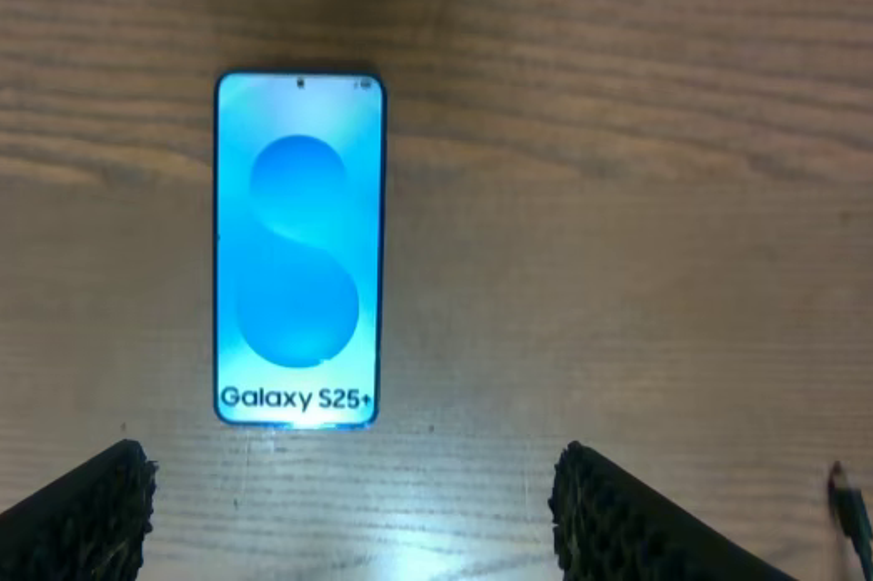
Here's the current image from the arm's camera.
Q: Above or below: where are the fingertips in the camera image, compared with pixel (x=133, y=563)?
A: Above
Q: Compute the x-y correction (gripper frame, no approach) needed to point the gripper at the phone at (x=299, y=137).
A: Left by 2.5 centimeters / up by 2.5 centimeters
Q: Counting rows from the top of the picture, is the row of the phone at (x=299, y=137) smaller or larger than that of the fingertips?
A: Smaller
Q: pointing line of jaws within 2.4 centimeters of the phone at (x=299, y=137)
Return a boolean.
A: False
